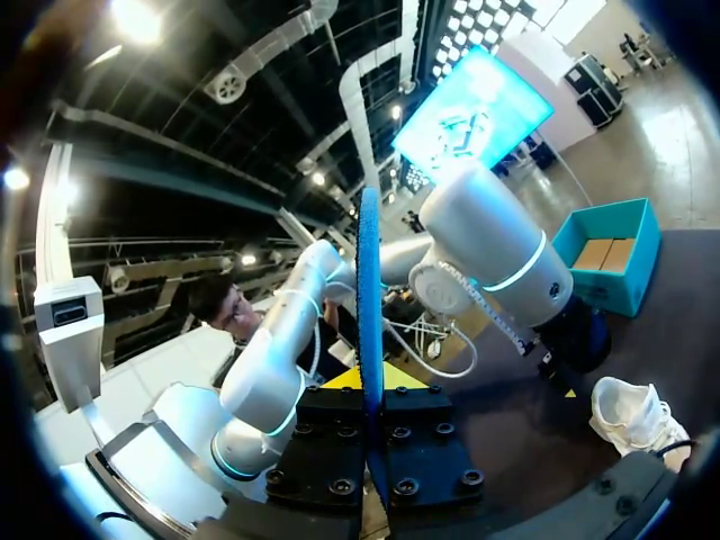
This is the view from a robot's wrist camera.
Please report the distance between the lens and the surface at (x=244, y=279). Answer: Maybe 603.4 centimeters.
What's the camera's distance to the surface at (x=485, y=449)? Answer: About 42.6 centimeters from the camera.
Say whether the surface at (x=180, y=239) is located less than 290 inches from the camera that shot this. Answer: yes
